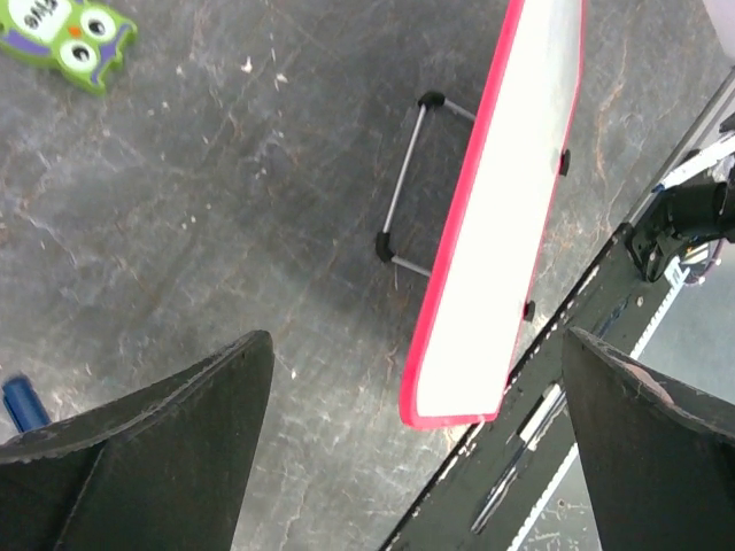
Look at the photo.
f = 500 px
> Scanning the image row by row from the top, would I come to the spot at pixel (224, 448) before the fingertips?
No.
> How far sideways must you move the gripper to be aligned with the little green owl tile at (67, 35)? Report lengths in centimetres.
From here, 20.2 centimetres to the left.
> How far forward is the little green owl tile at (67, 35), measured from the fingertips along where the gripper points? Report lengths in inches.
Around 8.3 inches forward.
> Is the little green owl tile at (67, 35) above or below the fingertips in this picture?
The little green owl tile at (67, 35) appears above the fingertips in the picture.
